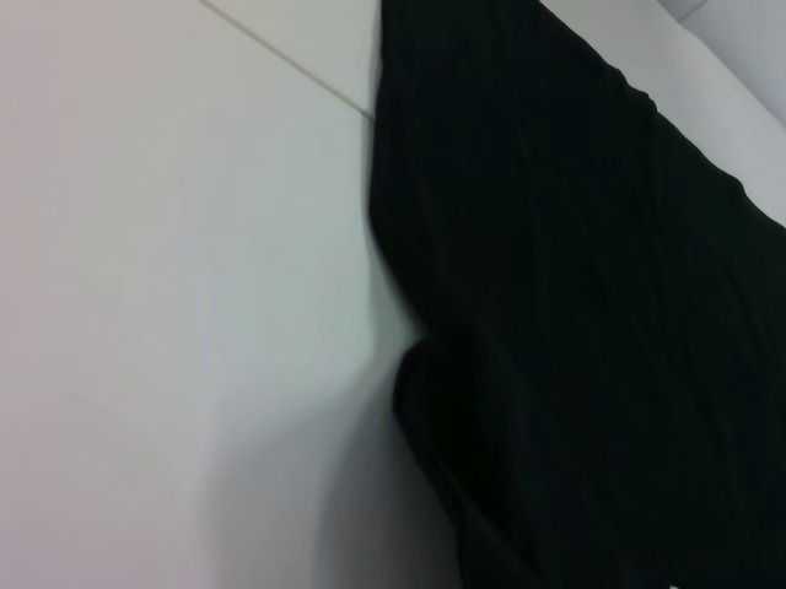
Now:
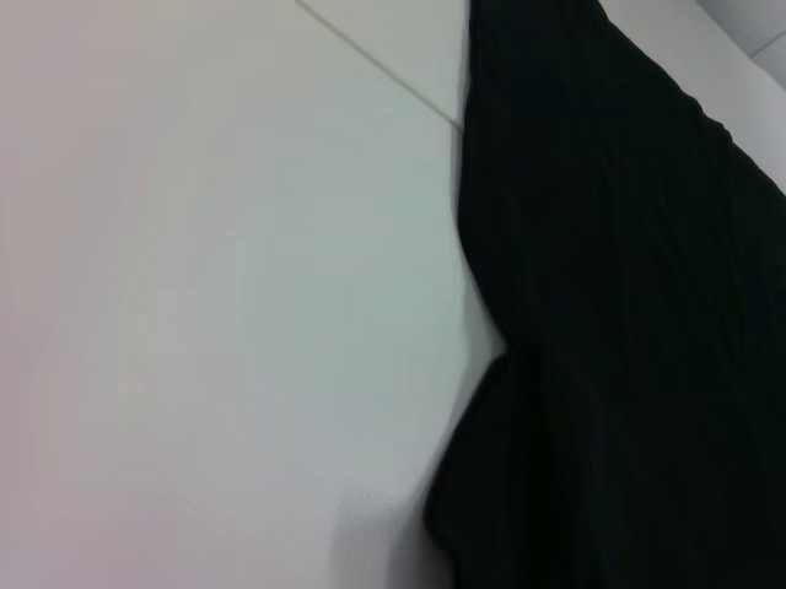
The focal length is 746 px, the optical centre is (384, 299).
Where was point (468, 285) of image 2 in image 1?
[378, 275]
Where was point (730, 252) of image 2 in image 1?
[651, 222]
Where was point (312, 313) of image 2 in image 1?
[212, 317]
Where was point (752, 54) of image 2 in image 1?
[681, 18]
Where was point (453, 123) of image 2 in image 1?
[364, 112]
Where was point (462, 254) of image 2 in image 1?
[372, 245]
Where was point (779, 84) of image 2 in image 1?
[709, 47]
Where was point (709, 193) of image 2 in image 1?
[631, 164]
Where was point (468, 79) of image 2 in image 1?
[380, 65]
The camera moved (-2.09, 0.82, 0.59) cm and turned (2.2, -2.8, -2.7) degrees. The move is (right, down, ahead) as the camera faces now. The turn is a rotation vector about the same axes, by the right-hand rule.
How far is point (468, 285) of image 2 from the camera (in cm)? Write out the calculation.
Match in image 1: (378, 275)
Lens distortion: small
Without the rotation = (378, 275) rotated by (-2.2, 2.8, 2.7) degrees = (415, 304)
Shift in x = 415 - 468 = -53 px
Pixels from centre = 415 - 384 = 31 px
Depth = (focal length · move right - pixels from centre · move ahead) / shift = (746 · (-2.09) - 31 · 0.59) / (-53) = (-1559.14 - 18.29) / (-53) = -1577.43 / (-53) = 29.8 cm
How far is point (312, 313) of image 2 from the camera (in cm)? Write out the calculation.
Match in image 1: (212, 317)
Lens distortion: small
Without the rotation = (212, 317) rotated by (-2.2, 2.8, 2.7) degrees = (248, 338)
Shift in x = 248 - 312 = -64 px
Pixels from centre = 248 - 384 = -136 px
Depth = (focal length · move right - pixels from centre · move ahead) / shift = (746 · (-2.09) - (-136) · 0.59) / (-64) = (-1559.14 - (-80.24)) / (-64) = -1478.9 / (-64) = 23.1 cm
